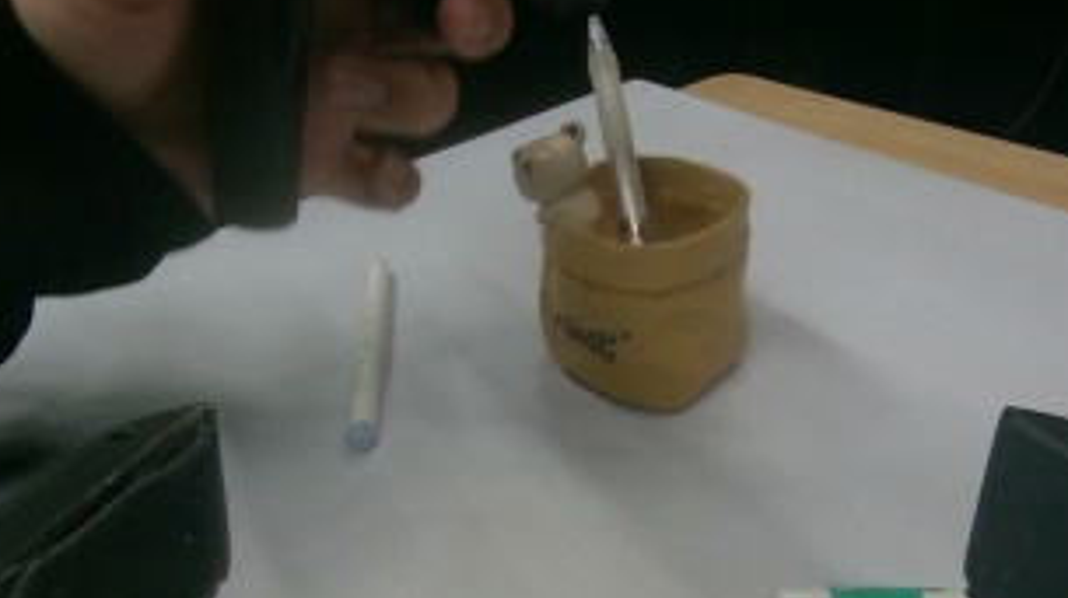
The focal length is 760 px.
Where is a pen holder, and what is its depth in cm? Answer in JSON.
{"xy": [639, 302], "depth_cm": 26.8}
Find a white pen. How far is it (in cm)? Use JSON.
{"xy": [607, 117], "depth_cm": 29.7}
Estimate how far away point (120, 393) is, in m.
0.377
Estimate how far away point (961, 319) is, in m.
0.317
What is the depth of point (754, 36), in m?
1.541
